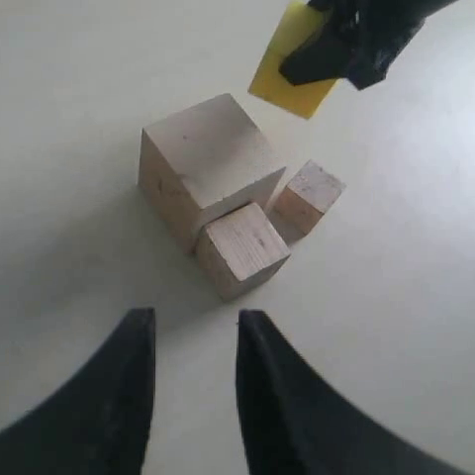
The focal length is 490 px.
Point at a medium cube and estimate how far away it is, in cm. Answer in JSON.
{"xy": [242, 246], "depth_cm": 36.2}
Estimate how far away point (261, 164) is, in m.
0.361
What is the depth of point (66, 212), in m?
0.408
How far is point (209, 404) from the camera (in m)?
0.353
